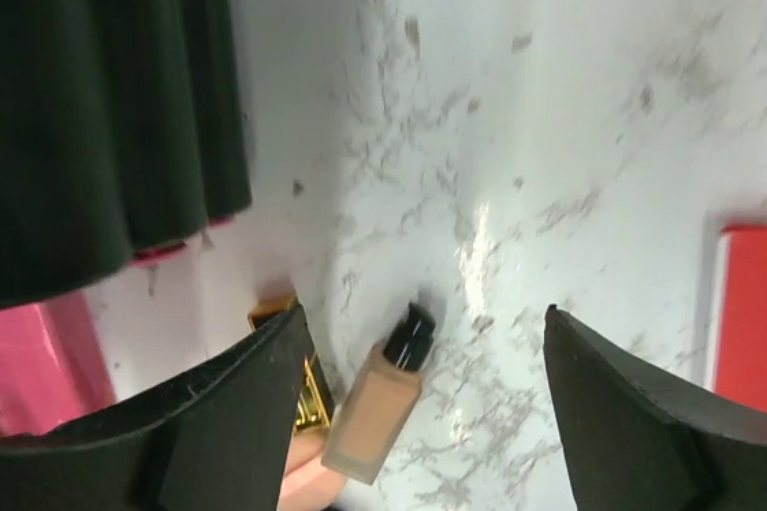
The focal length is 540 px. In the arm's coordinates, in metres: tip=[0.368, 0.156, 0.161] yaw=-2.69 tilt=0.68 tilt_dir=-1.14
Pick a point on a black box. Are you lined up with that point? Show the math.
Black box: pixel (120, 97)
Going straight down, the gripper lands at: (422, 235)
Error right in the image ≈ -0.087 m
Error up in the image ≈ 0.063 m
Image right, in the arm's axes = (cos(yaw), sin(yaw)) = (cos(-2.69), sin(-2.69)) = (-0.900, -0.436)
Image up, in the arm's axes = (-sin(yaw), cos(yaw)) = (0.436, -0.900)
Move = error right * image right + error up * image up = -0.087 * (-0.900, -0.436) + 0.063 * (0.436, -0.900) = (0.106, -0.019) m
Target = tip + move = (0.368, 0.156) + (0.106, -0.019) = (0.474, 0.137) m
Length of the move = sqrt(0.106^2 + (-0.019)^2) = 0.108 m
Lined up (within 0.02 m)? 0.108 >= 0.02, so no
